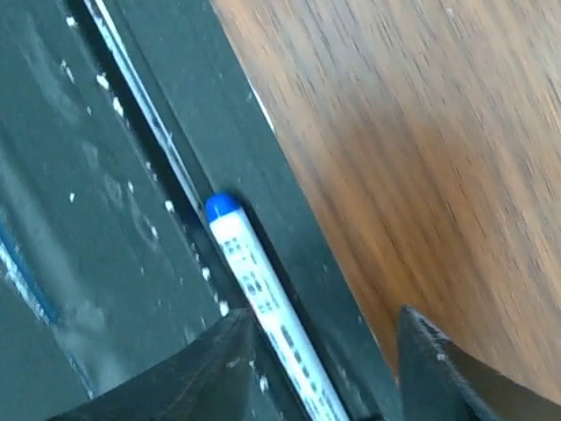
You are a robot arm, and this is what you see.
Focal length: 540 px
What's the depth of the point at (263, 314) in this frame (metres)? Digits only. 0.161
the depth at the point at (296, 165) (metres)? Digits only. 0.147
How far is the point at (271, 401) from where the picture was taken (metres)? Digits only. 0.165
Give the depth of the point at (357, 260) relative to the camera. Measure in metres. Digits only. 0.148
Is the camera closer to the point at (33, 390) than to the point at (342, 416)? No.
